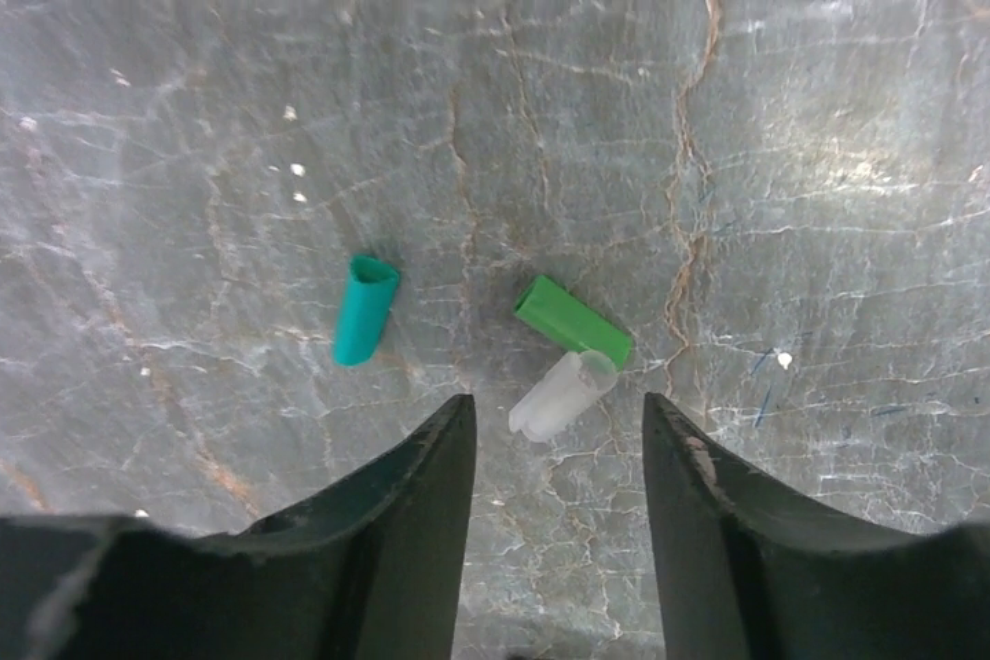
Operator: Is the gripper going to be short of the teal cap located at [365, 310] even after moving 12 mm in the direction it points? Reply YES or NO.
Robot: YES.
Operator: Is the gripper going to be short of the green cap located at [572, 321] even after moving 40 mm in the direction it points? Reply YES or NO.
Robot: NO.
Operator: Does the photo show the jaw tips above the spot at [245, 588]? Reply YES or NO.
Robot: YES.
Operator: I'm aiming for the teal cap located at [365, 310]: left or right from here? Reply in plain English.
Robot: Left, that's it.
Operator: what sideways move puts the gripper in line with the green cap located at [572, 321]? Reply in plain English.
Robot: 4 mm to the right, roughly.
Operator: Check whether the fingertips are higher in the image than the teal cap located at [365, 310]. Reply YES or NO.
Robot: NO.
